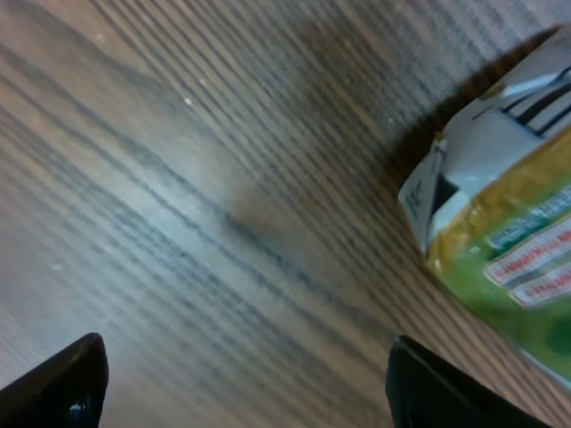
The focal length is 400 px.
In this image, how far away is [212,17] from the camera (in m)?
0.107

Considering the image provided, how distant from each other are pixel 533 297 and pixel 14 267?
0.170m

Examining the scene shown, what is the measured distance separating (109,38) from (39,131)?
0.042m

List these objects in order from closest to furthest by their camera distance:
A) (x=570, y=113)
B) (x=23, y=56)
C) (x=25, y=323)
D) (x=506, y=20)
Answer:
1. (x=570, y=113)
2. (x=506, y=20)
3. (x=23, y=56)
4. (x=25, y=323)

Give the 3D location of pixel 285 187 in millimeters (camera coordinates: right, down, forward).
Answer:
(0, -8, 120)

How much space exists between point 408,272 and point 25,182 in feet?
0.443

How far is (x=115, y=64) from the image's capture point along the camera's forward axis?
0.116 meters

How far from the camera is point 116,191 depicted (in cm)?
13.0

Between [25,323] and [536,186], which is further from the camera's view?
[25,323]

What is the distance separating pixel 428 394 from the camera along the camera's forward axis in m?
0.077

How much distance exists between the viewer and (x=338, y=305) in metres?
0.129

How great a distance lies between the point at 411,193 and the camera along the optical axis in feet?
0.337

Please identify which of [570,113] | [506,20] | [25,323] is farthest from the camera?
[25,323]

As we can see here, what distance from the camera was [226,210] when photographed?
4.94 inches

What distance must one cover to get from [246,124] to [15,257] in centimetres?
11.0

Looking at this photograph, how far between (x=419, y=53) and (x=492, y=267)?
55 millimetres

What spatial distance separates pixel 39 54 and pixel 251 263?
96mm

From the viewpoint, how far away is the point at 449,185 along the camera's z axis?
0.081 m

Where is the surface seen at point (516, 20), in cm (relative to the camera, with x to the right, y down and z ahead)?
(5.3, -4.5, 9.7)

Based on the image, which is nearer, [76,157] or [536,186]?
[536,186]

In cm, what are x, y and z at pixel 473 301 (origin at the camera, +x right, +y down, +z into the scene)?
(3.9, 1.8, 8.7)

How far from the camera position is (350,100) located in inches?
4.29
